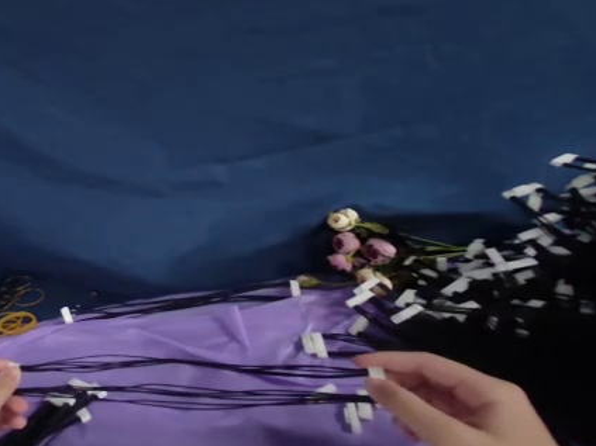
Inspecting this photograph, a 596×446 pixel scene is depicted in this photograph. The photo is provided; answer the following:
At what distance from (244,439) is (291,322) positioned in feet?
0.546

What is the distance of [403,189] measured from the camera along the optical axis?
634mm

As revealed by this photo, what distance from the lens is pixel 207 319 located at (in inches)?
19.66

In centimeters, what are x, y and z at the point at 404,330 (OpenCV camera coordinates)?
(8.8, 13.2, 50.5)

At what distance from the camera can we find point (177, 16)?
1.526 ft

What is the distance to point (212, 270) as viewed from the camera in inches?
21.29

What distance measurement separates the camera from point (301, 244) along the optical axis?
0.582 meters

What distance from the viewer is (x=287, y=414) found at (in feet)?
1.330

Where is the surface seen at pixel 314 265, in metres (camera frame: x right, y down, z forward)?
(0.013, 0.066, 0.595)

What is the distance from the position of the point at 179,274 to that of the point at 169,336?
0.098 metres

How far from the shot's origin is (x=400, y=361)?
0.347 m

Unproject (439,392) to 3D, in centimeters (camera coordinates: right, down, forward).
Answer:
(7.8, 13.8, 34.8)

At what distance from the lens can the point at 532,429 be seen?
314mm

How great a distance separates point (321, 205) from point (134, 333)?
295mm

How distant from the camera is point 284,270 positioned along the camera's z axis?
1.904 ft
